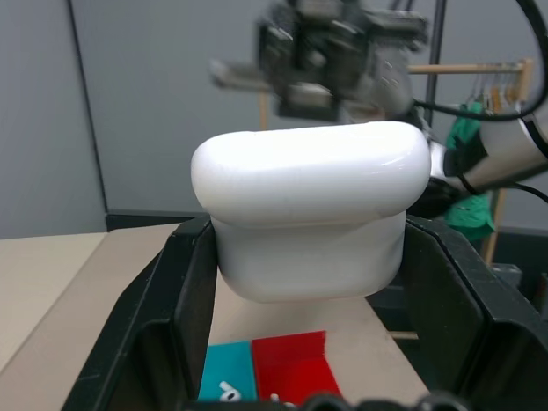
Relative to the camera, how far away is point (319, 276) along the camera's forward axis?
89 mm

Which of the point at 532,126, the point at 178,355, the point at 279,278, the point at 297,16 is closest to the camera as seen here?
the point at 178,355

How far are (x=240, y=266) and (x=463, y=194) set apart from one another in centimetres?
35.3

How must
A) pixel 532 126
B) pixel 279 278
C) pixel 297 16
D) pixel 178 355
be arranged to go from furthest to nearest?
1. pixel 532 126
2. pixel 297 16
3. pixel 279 278
4. pixel 178 355

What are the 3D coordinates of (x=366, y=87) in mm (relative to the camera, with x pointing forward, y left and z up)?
(228, -61, 77)

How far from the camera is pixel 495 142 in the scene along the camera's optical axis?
1.044ft

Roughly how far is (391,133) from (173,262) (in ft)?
0.179

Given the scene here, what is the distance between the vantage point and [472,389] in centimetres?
6.6

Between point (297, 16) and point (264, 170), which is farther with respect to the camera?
point (297, 16)

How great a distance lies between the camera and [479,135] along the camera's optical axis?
0.336 metres

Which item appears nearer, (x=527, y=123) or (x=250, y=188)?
(x=250, y=188)

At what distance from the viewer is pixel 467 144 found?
35.2 cm

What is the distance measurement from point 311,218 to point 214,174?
23 mm

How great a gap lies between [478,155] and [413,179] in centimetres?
31.6

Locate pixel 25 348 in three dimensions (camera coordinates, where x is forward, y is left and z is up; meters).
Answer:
(0.375, 0.272, -0.158)

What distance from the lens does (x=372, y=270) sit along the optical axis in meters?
0.087

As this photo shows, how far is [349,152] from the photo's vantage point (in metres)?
0.072

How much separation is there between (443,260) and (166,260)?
5.8cm

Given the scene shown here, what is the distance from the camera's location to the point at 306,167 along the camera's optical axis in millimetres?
72

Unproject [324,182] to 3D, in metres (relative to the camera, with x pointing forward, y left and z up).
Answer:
(0.072, -0.010, 0.005)

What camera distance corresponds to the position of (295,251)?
0.288 ft
